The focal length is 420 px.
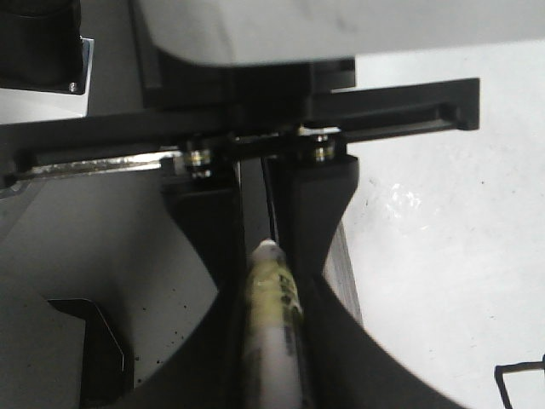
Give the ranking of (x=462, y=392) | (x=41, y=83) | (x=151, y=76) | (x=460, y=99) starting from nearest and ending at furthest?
(x=151, y=76), (x=460, y=99), (x=462, y=392), (x=41, y=83)

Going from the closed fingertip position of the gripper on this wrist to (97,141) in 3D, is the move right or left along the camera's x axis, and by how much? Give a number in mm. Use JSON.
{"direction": "left", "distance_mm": 53}

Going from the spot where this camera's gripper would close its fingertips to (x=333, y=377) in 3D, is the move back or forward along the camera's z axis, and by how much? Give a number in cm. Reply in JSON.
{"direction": "back", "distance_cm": 4.7}

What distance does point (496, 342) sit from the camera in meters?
0.233

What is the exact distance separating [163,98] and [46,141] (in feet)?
0.114

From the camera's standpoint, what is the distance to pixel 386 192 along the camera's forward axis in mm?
301

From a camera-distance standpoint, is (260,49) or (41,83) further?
(41,83)

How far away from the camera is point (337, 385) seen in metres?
0.067

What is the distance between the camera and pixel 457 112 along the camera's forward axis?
5.93 inches

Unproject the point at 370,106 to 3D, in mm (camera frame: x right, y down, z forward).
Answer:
(32, -30, 140)

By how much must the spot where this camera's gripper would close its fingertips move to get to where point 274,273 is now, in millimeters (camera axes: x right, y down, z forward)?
(-1, -11, -7)

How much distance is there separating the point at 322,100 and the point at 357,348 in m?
0.082

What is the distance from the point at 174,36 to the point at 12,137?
0.195 feet

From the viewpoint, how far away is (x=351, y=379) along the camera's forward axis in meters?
0.068

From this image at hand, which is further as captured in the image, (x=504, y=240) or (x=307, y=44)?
(x=504, y=240)

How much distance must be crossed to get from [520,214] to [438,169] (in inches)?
2.30

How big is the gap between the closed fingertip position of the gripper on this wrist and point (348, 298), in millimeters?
174

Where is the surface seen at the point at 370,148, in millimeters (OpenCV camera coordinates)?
(73, -36, 323)

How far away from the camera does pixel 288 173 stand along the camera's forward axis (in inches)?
5.11

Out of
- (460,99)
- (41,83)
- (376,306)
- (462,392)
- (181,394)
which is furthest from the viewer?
(41,83)

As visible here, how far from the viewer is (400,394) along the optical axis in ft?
0.206

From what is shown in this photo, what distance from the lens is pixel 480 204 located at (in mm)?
266

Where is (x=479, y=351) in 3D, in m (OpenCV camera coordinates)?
(0.114, 0.087, 0.235)

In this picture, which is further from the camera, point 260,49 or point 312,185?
point 312,185

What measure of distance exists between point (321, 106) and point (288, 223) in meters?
0.040

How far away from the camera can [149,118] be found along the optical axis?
5.00 inches

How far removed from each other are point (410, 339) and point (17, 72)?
0.365 metres
